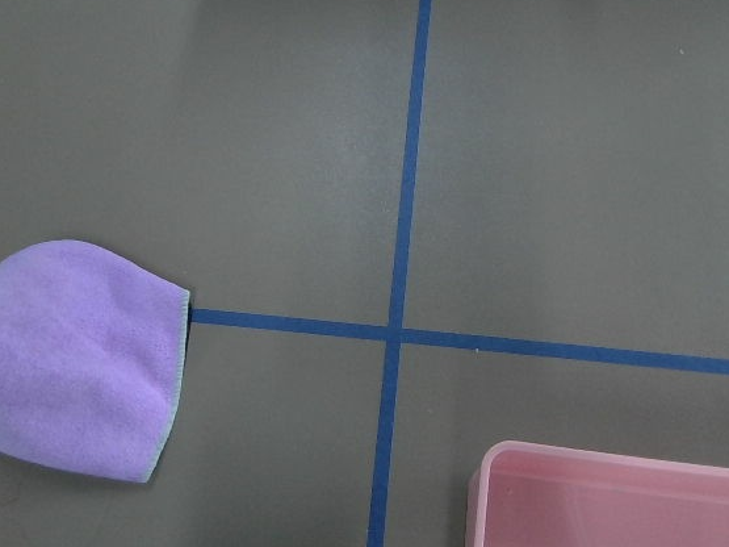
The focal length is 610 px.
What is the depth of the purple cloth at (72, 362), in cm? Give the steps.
Actual size ~ 14.7 cm
Endpoints: (52, 466), (96, 247)
Apparent size = sqrt((96 - 52)**2 + (466 - 247)**2) = 223 px
Distance from the camera = focal length * actual size / apparent size = 610 * 14.7 / 223 = 40.2 cm
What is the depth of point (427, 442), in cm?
39.3
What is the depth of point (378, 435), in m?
0.396
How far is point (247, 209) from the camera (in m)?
0.453
